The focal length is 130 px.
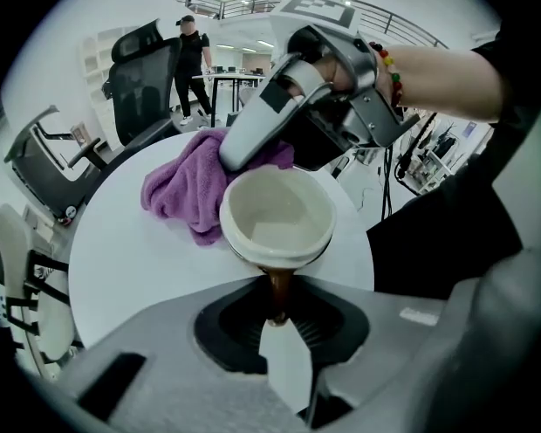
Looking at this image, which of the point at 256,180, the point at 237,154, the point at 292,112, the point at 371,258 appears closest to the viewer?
the point at 292,112

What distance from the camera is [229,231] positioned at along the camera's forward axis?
10.5 centimetres

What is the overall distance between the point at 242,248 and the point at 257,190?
6.1 cm

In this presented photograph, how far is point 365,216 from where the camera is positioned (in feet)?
4.598

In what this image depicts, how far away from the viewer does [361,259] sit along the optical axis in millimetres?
164

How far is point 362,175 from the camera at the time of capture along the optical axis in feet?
5.849

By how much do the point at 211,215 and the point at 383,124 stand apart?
17.2cm

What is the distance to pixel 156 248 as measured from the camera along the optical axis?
0.446 feet

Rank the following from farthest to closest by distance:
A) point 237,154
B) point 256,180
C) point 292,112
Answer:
point 256,180, point 237,154, point 292,112

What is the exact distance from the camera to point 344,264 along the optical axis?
15.9 cm

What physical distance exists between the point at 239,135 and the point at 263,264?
104mm

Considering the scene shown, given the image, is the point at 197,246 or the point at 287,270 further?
the point at 197,246

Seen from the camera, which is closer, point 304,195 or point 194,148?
point 194,148

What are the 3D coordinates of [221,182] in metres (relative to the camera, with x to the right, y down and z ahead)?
(-0.043, -0.029, 0.110)

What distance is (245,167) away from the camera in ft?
0.394

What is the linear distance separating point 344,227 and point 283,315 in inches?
5.92

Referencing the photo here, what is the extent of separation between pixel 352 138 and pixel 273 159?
0.256 feet

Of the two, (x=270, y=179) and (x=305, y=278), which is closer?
(x=305, y=278)

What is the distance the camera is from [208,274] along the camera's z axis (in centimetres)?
13.5

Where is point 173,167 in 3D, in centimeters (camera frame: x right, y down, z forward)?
(-9.8, -4.9, 11.0)

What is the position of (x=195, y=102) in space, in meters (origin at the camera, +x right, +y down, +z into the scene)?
(-1.751, -2.598, 2.196)

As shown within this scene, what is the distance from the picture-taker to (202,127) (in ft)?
5.612

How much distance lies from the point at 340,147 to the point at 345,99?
5.3cm
